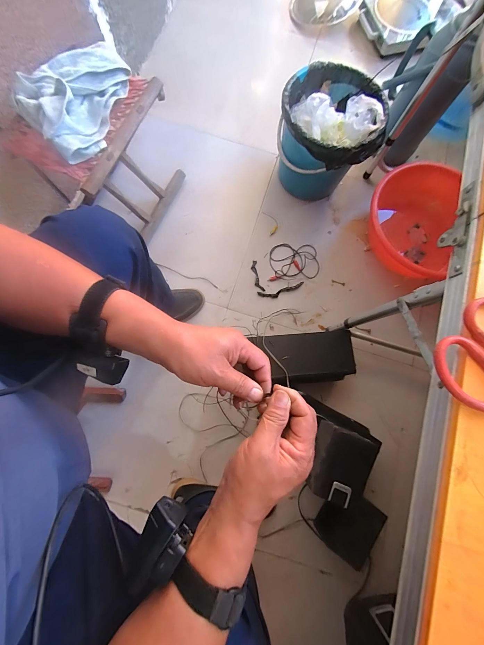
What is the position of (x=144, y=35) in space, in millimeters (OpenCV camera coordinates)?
(-332, -981, 887)

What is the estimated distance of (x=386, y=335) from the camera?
0.781m

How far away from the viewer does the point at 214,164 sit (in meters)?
0.898

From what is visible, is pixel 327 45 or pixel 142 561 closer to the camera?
pixel 142 561

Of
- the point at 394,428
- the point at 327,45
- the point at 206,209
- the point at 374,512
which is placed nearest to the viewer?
the point at 374,512

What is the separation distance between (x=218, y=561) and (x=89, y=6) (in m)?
1.202

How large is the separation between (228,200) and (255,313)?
400 mm

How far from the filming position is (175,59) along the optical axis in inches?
43.23

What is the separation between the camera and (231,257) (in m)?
0.845

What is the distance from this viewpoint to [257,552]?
700 mm

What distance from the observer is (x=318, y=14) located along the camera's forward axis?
0.942 metres

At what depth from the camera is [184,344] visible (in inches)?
10.48

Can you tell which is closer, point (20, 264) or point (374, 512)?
point (20, 264)

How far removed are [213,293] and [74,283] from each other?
56.1 centimetres

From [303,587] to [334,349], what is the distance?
62.5 cm

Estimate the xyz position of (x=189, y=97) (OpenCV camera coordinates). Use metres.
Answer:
(-0.249, -1.066, 1.228)

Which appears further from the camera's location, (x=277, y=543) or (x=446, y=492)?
(x=277, y=543)

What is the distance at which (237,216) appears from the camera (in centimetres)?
87.8

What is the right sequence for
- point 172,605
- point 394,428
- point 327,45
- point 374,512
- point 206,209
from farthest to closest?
point 327,45
point 206,209
point 394,428
point 374,512
point 172,605

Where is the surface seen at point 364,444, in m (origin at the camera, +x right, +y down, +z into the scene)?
(0.262, 0.262, 0.558)

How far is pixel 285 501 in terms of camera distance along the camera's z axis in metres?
0.717

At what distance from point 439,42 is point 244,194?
58.2 centimetres

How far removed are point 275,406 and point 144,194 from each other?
0.883 m
